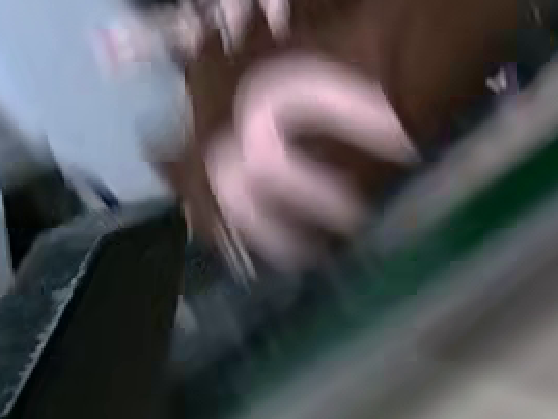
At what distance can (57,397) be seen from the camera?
6.6cm

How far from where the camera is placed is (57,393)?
66 mm

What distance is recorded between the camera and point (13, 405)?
0.062 metres

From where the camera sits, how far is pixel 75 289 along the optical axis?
0.071 m

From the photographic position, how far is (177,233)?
10.2 centimetres
